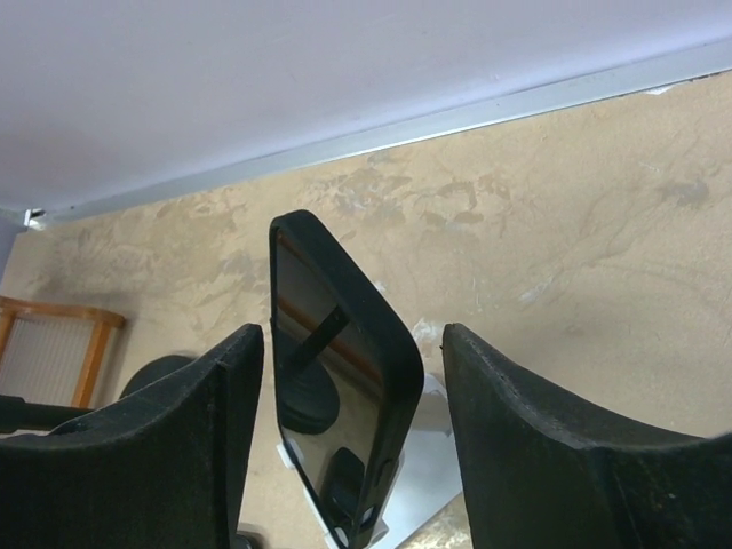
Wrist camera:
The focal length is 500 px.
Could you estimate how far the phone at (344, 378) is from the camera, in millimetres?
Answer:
145 mm
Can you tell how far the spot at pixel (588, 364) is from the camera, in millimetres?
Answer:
261 mm
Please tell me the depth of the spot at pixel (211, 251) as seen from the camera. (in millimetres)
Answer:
427 mm
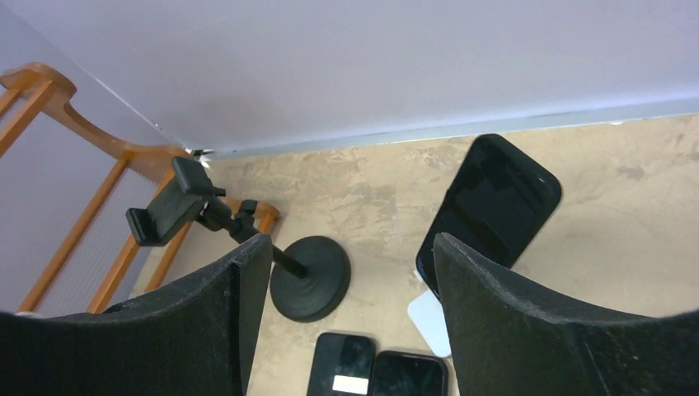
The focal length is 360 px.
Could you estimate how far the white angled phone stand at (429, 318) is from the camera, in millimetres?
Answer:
371 mm
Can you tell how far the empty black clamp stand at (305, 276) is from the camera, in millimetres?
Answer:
444 mm
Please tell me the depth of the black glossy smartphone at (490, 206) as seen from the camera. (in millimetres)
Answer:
258 mm
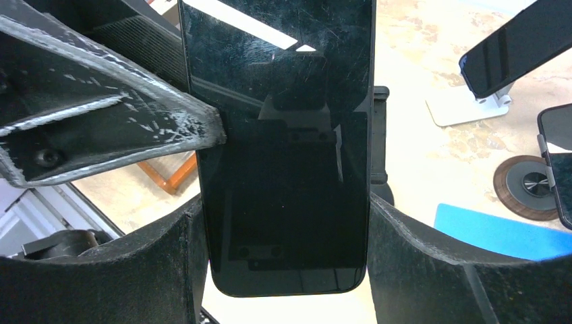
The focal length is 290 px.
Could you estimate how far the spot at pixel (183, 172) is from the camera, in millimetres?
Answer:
478 mm
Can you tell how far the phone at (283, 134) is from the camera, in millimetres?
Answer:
116 mm
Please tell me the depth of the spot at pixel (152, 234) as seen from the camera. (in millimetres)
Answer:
89 mm
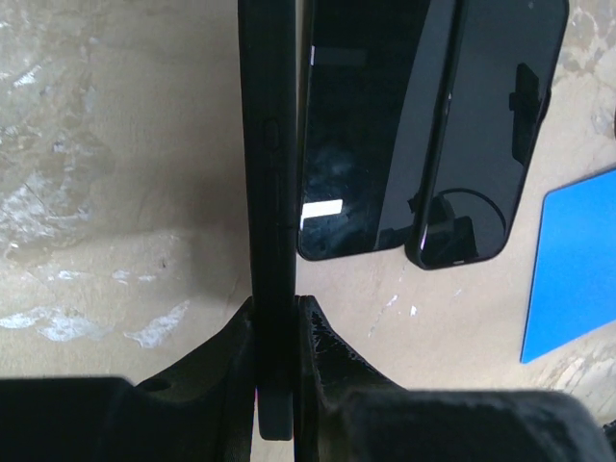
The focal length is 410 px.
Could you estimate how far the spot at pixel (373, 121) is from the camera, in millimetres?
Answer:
189 mm
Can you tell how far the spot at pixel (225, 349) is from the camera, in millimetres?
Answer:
95 mm
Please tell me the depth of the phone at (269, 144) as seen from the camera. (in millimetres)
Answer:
94 mm
